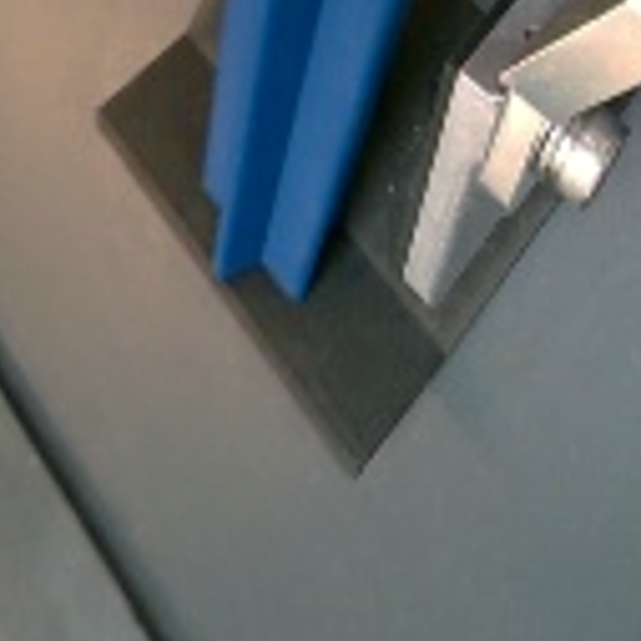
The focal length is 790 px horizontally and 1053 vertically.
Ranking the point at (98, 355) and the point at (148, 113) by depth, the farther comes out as the point at (98, 355).
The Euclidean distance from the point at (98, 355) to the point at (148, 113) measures 94 mm.
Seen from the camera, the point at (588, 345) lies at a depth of 237 mm.
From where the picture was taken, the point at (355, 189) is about 250 mm away.
